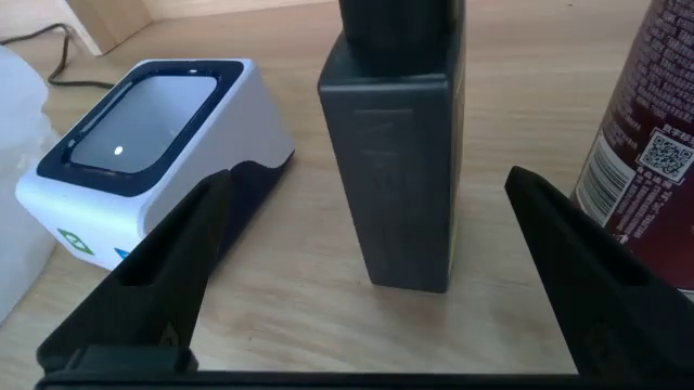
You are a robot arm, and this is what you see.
What's the depth of the bottle at <396, 163> in this frame? Roughly is fine.
10cm
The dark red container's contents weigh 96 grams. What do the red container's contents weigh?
The contents weigh 96 grams.
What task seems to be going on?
The gripper seems to be about to grasp the dark, box-shaped object between its fingers.
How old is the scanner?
Can't tell from the photo.
The scanner at <141, 152> closer than 20cm to the lens? (Y/N)
Y
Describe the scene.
Two black gripper fingers reach over a light wooden surface, with a tall, dark, box-shaped object standing between them. On the left is a white and dark blue device with a glassy window, beside something whitish and translucent. On the right is part of a dark red cylindrical container with a barcode and a QR code.
Checking: how far is the can at <651, 141> from my camera right now? Roughly is fine.
11cm
